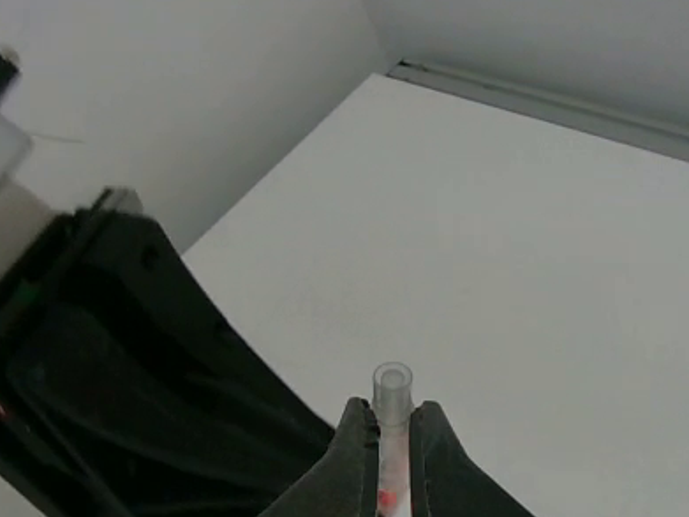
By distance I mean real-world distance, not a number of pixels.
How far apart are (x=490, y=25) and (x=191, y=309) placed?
27.55 inches

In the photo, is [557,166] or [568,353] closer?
[568,353]

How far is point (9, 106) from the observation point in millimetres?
761

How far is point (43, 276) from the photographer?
19.1 centimetres

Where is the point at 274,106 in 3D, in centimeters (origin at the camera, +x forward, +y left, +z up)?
(95.8, 9.2, 20.1)

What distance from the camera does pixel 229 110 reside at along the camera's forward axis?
3.014 ft

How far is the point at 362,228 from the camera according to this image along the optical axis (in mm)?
738

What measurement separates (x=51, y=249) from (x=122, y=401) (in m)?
0.046

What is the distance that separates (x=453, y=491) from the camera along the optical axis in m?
0.091

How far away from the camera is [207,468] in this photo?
19.7cm

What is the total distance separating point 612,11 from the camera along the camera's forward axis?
0.661m

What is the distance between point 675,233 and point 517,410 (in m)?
0.207

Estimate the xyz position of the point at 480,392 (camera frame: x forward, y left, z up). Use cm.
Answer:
(55.0, -11.0, -10.9)

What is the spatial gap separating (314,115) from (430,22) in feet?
0.696

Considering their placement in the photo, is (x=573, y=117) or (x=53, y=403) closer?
(x=53, y=403)

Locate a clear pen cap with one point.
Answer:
(393, 387)

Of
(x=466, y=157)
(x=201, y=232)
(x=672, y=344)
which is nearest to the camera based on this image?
(x=672, y=344)

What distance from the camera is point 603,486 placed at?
1.507 ft
